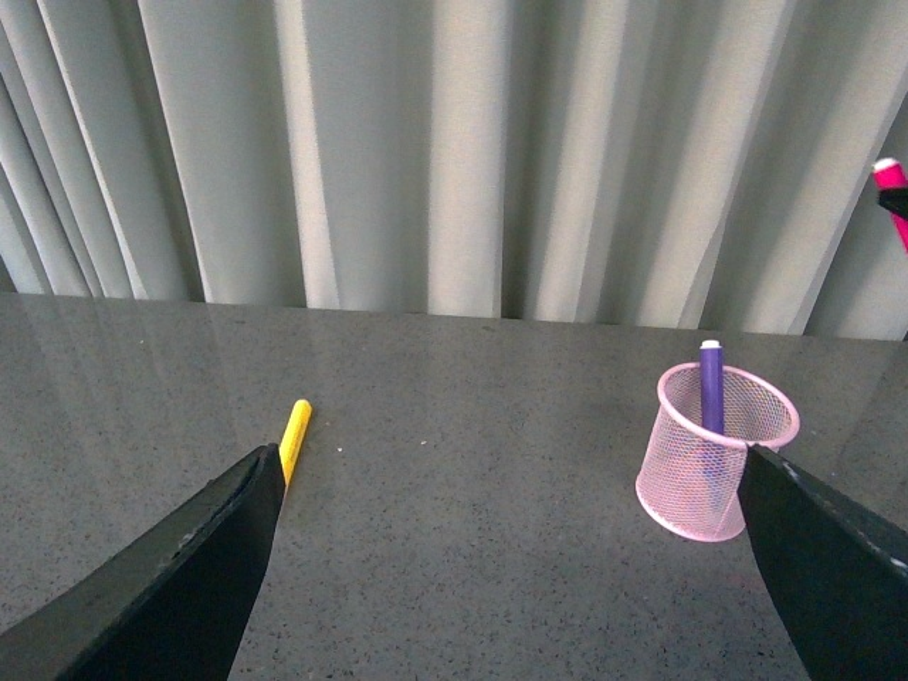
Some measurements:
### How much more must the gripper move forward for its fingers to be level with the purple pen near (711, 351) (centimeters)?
26.6 centimeters

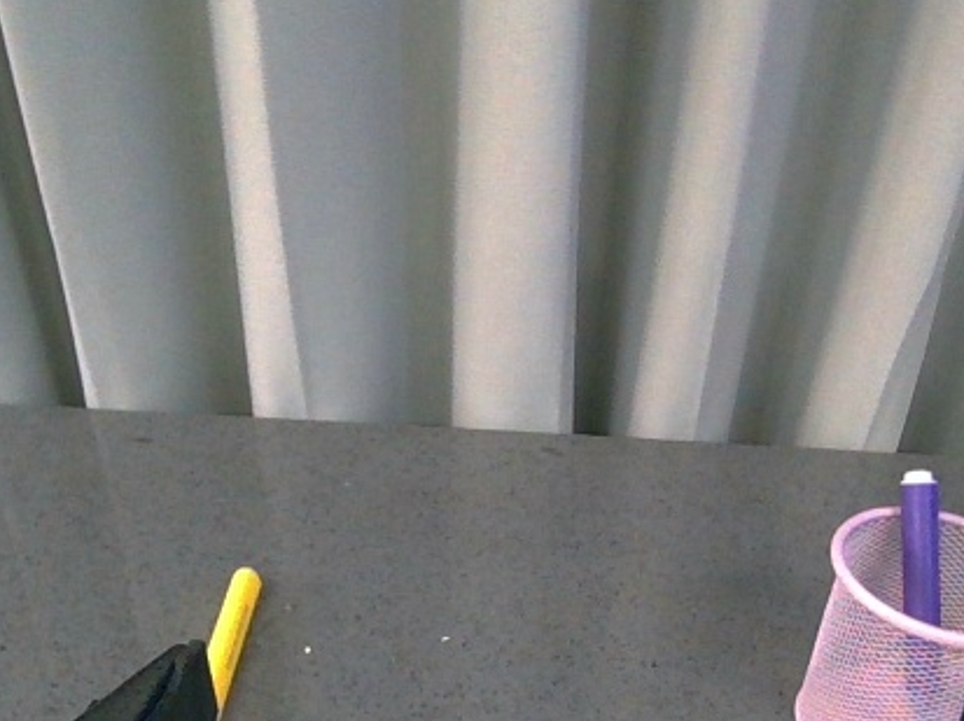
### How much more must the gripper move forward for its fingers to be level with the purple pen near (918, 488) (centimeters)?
26.4 centimeters

